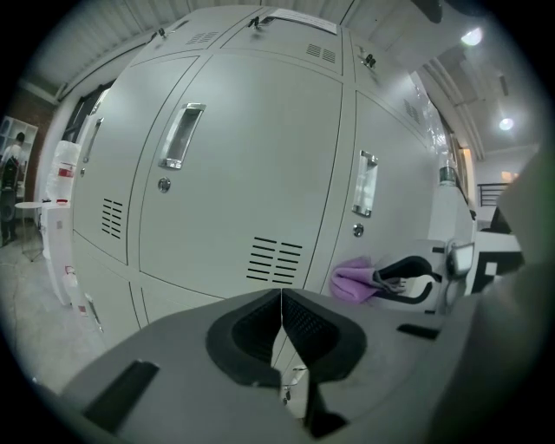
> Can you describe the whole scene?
A gripper with black ridged jaws points at a set of light grey metal lockers with silver handles, locks and vent slots. A purple cloth is on the right near another black and grey device, and a person in dark clothes stands in the background at the far left. Bright ceiling lights shine at the upper right of the room.
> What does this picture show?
A fisheye view from a gripper with dark jaws facing a bank of pale grey metal lockers, with a purple cloth off to the right.
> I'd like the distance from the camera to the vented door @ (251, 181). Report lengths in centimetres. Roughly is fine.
In this image, the depth of the vented door @ (251, 181) is roughly 16 centimeters.
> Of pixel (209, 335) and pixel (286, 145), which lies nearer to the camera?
Between pixel (209, 335) and pixel (286, 145), the one that comes first in depth is pixel (209, 335).
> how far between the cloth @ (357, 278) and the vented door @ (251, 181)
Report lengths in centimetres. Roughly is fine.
The estimated distance from the vented door @ (251, 181) to the cloth @ (357, 278) is 18 centimeters.
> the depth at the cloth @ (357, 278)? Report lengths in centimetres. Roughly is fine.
The estimated depth of the cloth @ (357, 278) from the camera is 14 centimeters.
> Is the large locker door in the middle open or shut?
Shut
